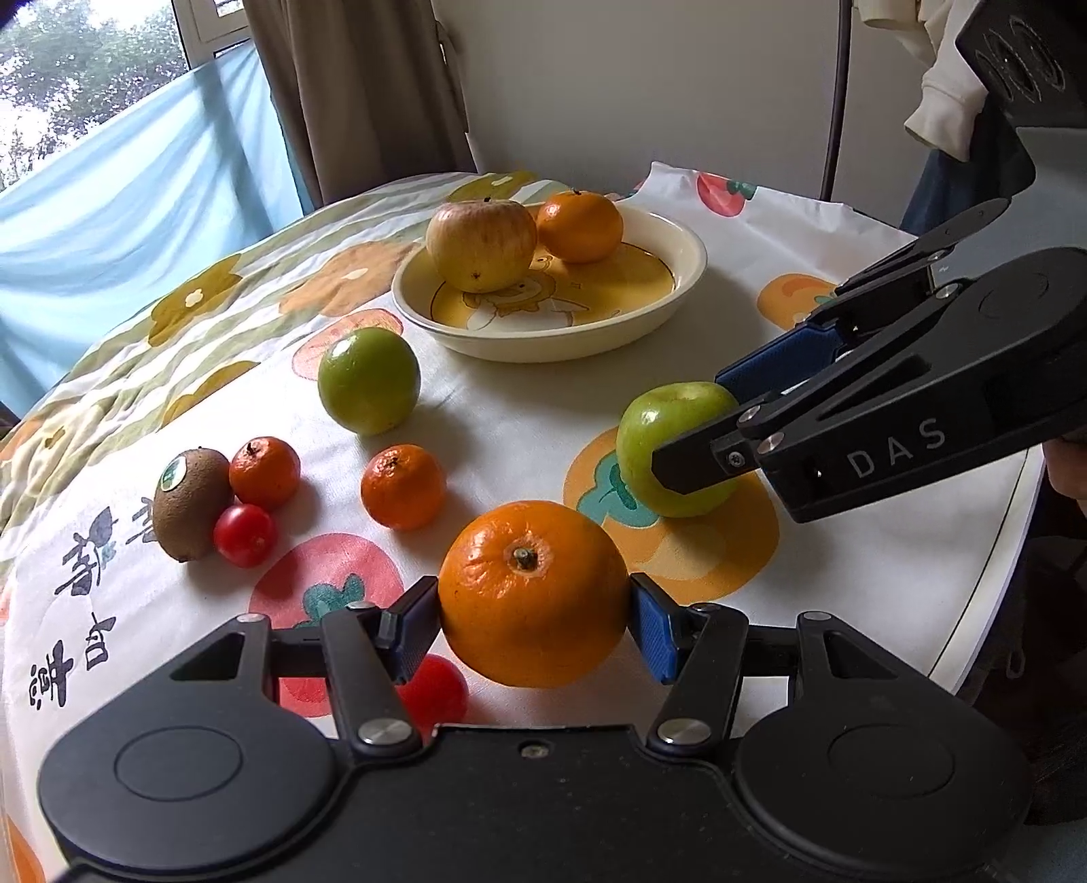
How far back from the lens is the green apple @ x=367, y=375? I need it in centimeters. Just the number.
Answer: 23.1
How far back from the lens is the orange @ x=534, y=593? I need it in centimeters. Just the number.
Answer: 12.5
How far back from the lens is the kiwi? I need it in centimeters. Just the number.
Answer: 20.6
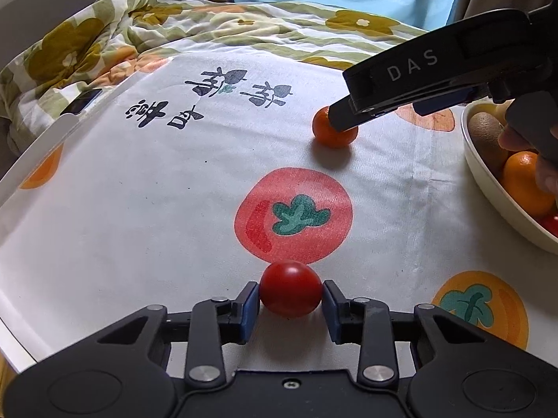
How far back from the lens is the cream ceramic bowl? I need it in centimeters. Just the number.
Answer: 18.9
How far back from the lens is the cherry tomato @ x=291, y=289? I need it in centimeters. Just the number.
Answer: 13.5
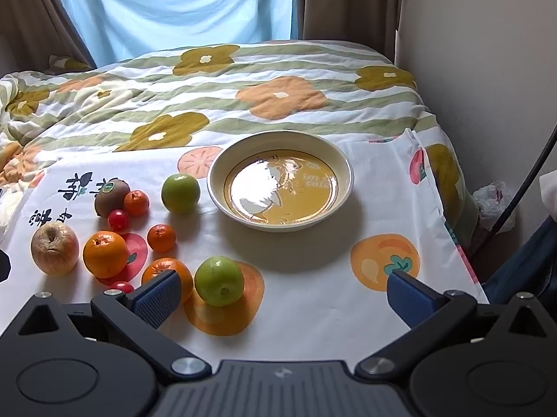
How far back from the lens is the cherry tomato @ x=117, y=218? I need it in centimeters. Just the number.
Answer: 40.2
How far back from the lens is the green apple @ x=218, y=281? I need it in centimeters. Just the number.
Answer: 31.2
